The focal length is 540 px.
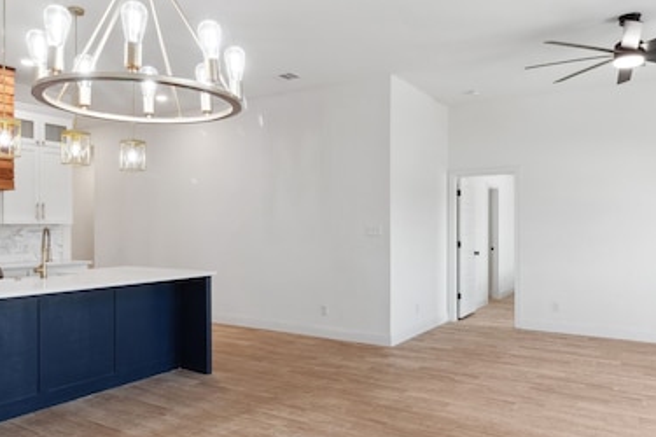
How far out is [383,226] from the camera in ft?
19.5

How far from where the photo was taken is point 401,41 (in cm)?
491

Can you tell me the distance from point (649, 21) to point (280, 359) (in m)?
4.32

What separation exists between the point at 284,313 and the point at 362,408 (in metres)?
2.87

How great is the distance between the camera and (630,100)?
6.46 meters

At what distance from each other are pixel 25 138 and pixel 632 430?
631 cm

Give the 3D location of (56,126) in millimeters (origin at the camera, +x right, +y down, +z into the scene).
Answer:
(-3239, -1086, 6281)

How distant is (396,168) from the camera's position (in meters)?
6.05

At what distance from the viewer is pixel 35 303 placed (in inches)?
140

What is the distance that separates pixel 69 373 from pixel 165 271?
119 cm

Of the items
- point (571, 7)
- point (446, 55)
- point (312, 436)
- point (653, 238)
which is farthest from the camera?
point (653, 238)

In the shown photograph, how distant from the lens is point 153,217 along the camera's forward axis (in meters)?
7.81

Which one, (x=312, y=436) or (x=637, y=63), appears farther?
(x=637, y=63)

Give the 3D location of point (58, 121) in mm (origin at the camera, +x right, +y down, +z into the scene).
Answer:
(-3213, -1146, 6274)

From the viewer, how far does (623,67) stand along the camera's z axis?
4.48 meters

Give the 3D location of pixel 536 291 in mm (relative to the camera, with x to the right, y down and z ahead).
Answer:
(2647, 943, 6975)

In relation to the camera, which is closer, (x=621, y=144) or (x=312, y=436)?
(x=312, y=436)

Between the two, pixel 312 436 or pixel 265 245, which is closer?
pixel 312 436

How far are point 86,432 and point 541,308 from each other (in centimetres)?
560

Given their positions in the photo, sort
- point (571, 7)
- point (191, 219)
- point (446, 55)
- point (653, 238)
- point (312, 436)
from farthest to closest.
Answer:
point (191, 219) > point (653, 238) > point (446, 55) > point (571, 7) > point (312, 436)

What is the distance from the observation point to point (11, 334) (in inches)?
134

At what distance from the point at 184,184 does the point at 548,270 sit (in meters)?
4.98

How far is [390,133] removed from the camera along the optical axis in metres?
5.96
